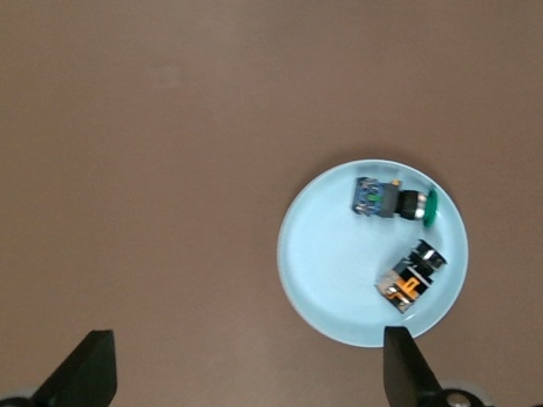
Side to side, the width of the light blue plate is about 7.2 inches.
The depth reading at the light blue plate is 17.9 inches.
